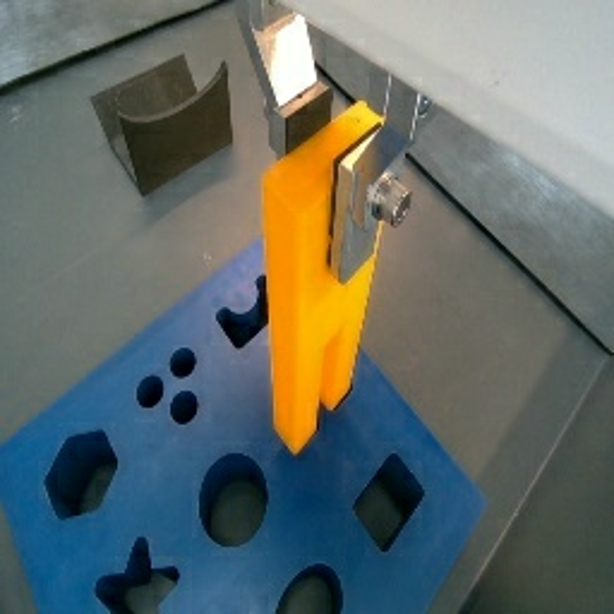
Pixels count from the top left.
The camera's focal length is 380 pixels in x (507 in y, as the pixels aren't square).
Query: the depth at the surface at (387,245)?
Result: 39.9 centimetres
Query: Distance, the surface at (392,145) to the surface at (591,272)?
Result: 36.3 centimetres
Query: Where in the image do you see any bar, and how far from the camera (in centimeters)?
Result: (327,149), 12.6 centimetres
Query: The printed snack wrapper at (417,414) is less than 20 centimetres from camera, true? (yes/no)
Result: I don't see a printed snack wrapper.
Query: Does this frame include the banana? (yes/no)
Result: No
